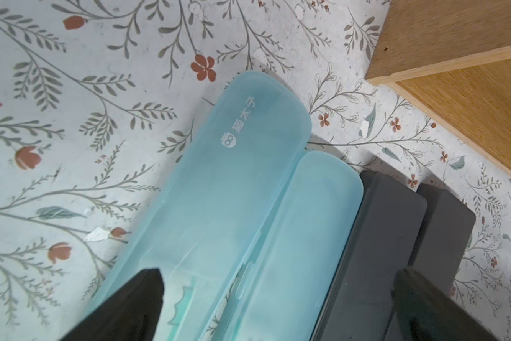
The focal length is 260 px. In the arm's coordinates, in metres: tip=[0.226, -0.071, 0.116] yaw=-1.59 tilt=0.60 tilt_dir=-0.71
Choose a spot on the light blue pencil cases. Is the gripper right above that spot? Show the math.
Light blue pencil cases: at (237, 211)
Spot straight below the gripper: (228, 205)
Gap right in the picture ≈ 0.006 m
Gap up in the picture ≈ -0.006 m
Picture right, in the arm's axes = (cos(yaw), sin(yaw)) = (cos(-1.59), sin(-1.59)) = (-0.019, -1.000)
Picture up, in the arm's axes = (-sin(yaw), cos(yaw)) = (1.000, -0.019)
Move = gap right × picture right + gap up × picture up = 0.006 × (-0.019, -1.000) + (-0.006) × (1.000, -0.019) = (-0.006, -0.006) m
Target = tip + move = (0.226, -0.071) + (-0.006, -0.006) = (0.220, -0.077) m
Distance to move = √((-0.006)² + (-0.006)²) = 0.008 m
Lined up (within 0.02 m)? 0.008 < 0.02, so yes
